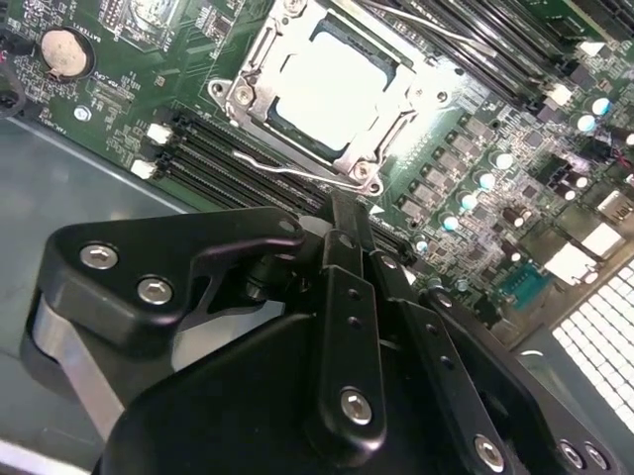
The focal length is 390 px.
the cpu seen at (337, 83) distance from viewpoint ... 18.4 centimeters.
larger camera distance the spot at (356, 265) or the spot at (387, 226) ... The spot at (387, 226).
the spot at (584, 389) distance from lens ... 18.1 centimeters.
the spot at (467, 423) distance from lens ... 6.9 centimeters.
